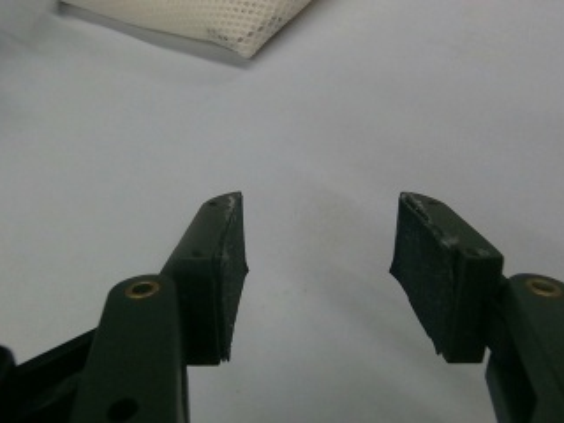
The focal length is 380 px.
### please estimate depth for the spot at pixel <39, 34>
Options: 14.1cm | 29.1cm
29.1cm

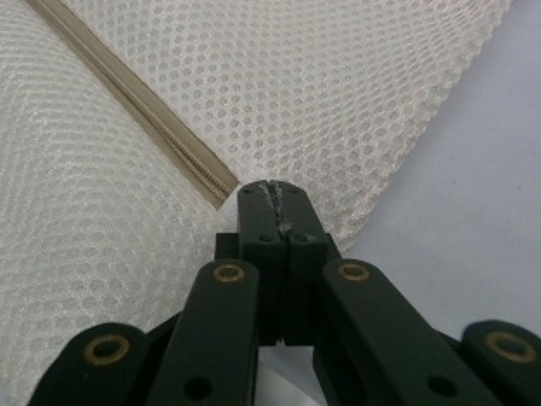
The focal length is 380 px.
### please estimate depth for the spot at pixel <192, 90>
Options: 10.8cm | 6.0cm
10.8cm

